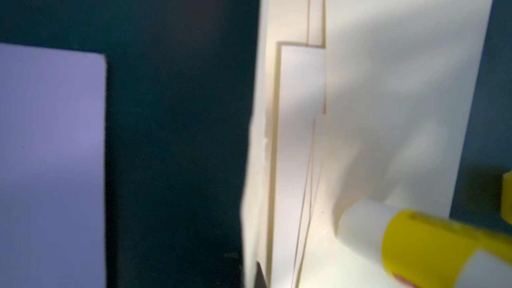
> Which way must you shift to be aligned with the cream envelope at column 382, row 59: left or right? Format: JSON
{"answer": "right"}
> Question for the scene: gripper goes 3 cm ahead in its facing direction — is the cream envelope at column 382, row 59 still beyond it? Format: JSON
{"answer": true}
